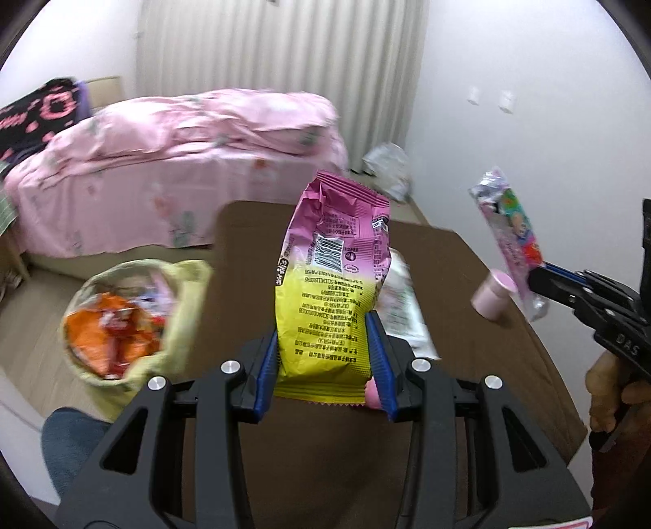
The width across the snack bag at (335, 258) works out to 1.9 inches.
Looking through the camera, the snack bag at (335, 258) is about 5.0 inches away.
